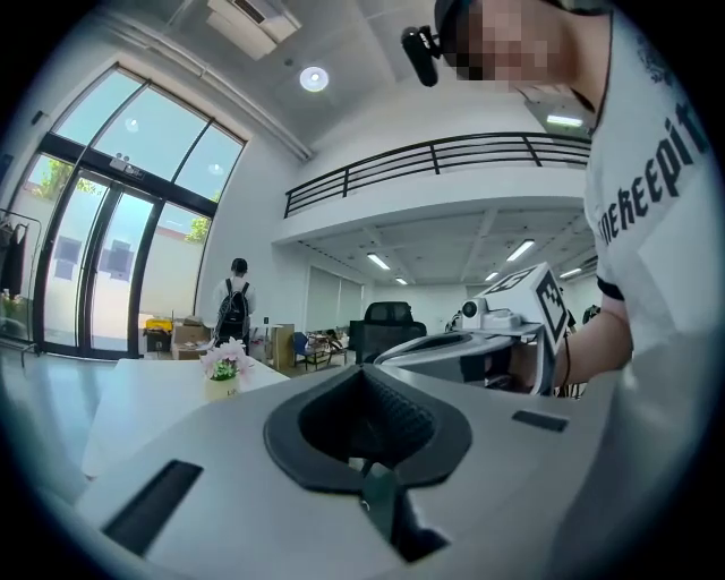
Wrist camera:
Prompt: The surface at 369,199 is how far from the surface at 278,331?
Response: 2.76 metres

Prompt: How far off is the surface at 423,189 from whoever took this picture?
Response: 1.99 metres

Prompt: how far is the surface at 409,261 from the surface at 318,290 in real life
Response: 2.56 metres

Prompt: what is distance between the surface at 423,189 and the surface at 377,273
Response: 3.96 metres

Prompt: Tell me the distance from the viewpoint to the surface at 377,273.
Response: 5.86 metres

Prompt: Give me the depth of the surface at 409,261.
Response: 4.54 metres

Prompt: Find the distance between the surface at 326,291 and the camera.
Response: 4.66 metres

